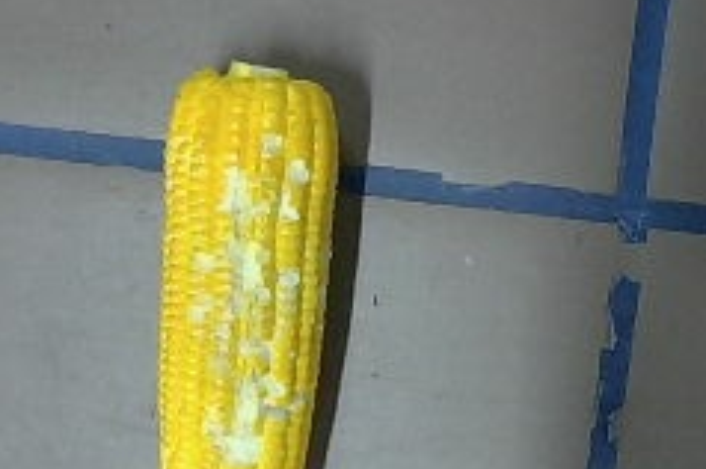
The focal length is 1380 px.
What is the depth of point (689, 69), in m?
0.443
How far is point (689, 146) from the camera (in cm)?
44.7
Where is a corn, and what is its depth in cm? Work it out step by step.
Pixel: (250, 170)
Opposite edges: (160, 350), (317, 353)
Size in the image = √((317 - 160)² + (353 - 350)²) = 157 px
True size ≈ 4.7 cm
Depth = focal length · true size / size in the image = 1380 · 4.7 / 157 = 41.3 cm
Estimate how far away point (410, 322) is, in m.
0.456
